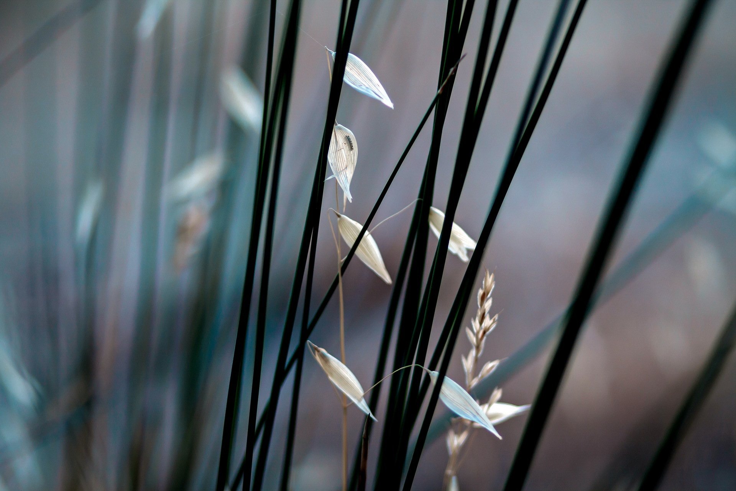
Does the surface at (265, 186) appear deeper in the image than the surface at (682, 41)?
yes
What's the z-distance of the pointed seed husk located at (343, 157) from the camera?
approximately 9.8 centimetres
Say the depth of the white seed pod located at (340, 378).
approximately 10.0 centimetres
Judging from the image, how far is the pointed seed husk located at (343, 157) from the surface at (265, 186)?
approximately 1.8 centimetres
